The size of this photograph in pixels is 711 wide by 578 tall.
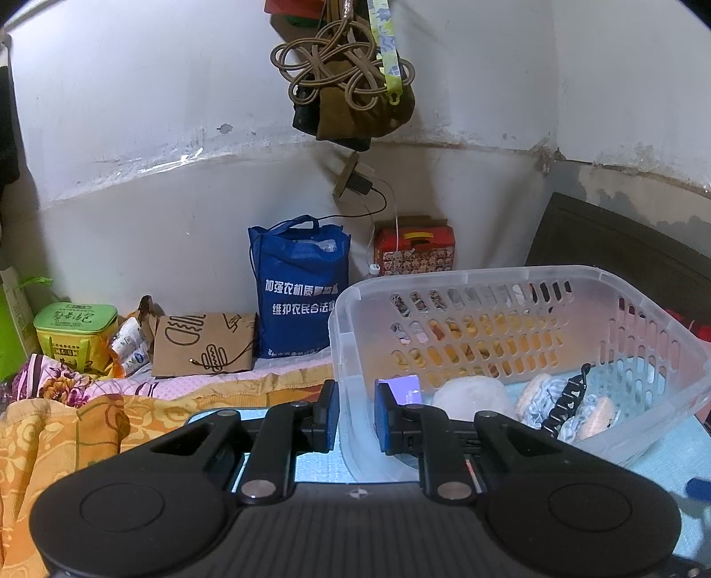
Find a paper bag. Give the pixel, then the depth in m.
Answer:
(204,344), 0.848 m

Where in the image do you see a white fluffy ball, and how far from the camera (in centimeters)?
(471,394), 22.2 centimeters

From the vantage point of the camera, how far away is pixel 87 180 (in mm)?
612

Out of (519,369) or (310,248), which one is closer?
(519,369)

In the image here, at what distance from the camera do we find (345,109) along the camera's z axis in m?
0.570

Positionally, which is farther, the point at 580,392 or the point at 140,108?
the point at 140,108

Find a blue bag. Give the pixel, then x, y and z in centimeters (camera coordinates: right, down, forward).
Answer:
(299, 285), at (-13.9, -7.6, 80.4)

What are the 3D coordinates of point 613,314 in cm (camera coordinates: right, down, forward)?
(25.0, -0.2, 25.1)

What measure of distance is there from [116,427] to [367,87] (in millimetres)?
864

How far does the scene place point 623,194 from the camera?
2.545 feet

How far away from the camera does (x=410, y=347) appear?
0.276 meters

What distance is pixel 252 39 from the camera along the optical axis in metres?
0.592

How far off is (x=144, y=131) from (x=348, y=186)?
0.580 m

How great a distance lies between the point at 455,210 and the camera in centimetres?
100.9

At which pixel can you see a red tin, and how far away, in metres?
[416,244], 0.972 metres

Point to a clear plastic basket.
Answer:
(525, 285)

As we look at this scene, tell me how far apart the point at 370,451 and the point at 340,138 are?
0.724 meters

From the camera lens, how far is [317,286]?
0.815 m

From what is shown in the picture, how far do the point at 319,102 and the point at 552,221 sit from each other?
3.108 ft

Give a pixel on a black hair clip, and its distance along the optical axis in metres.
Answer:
[570, 395], 0.197 metres

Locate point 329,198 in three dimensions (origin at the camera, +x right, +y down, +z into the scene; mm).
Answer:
(-72, -323, 872)

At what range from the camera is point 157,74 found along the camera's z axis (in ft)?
1.821

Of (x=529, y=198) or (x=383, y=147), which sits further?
(x=529, y=198)
